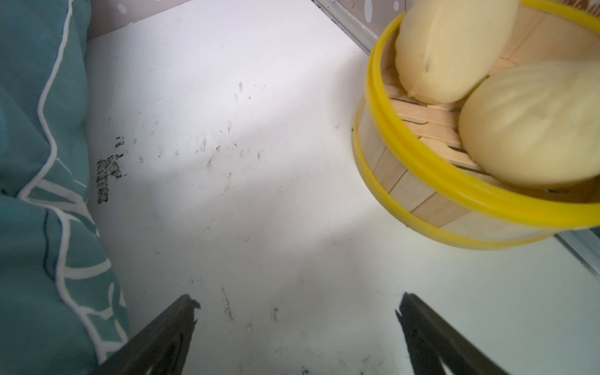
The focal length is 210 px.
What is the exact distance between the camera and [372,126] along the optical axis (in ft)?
0.46

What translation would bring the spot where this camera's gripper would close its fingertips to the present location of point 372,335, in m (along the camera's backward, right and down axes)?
(-0.037, 0.047, 0.037)

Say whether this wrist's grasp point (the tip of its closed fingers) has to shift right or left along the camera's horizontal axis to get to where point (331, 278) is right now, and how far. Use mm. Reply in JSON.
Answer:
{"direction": "right", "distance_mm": 23}

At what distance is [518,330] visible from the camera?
0.421 feet

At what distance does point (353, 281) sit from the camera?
0.476 feet

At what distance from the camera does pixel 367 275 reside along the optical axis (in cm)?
14.6

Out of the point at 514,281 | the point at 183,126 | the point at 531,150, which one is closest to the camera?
the point at 531,150

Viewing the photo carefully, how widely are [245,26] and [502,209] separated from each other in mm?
314

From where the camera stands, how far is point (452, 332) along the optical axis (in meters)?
0.07

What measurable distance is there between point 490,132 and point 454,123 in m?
0.03

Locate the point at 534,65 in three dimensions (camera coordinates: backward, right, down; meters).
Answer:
(-0.128, 0.144, -0.069)

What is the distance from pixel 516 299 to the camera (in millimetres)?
135

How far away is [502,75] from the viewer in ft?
0.45

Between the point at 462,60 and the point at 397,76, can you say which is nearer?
the point at 462,60

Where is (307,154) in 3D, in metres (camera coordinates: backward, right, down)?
(-0.189, 0.009, -0.026)

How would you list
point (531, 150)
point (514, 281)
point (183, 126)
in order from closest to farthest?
point (531, 150) < point (514, 281) < point (183, 126)

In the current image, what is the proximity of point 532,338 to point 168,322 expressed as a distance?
199 mm

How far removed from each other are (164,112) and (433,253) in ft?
0.90

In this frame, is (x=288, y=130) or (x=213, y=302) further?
(x=288, y=130)

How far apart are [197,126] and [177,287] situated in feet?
0.45

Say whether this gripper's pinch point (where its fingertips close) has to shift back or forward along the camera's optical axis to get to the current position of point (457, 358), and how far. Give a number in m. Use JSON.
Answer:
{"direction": "back", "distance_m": 0.032}

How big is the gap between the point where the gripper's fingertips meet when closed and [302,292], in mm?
52

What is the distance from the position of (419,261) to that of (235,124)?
192 millimetres

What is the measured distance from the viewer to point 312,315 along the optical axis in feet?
0.45

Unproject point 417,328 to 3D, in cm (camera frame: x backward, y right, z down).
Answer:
(-8.2, 4.7, 5.2)

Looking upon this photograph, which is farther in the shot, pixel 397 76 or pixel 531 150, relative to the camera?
pixel 397 76

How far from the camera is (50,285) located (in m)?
0.09
